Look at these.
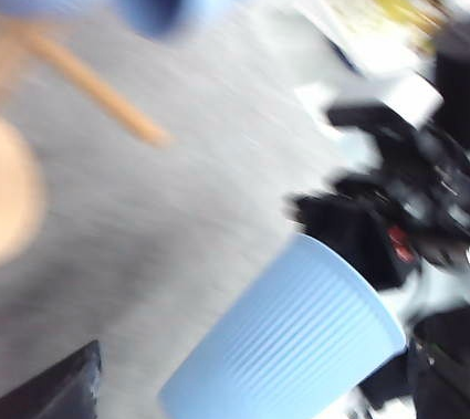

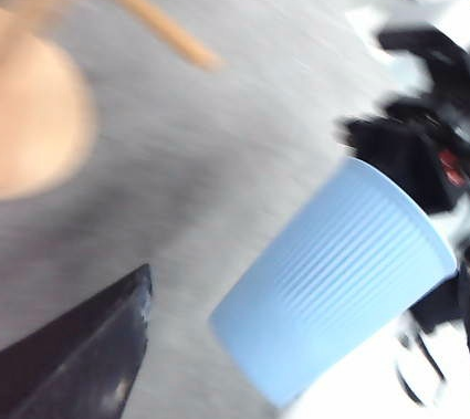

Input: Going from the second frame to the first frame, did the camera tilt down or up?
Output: up
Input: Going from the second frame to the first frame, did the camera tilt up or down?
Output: up
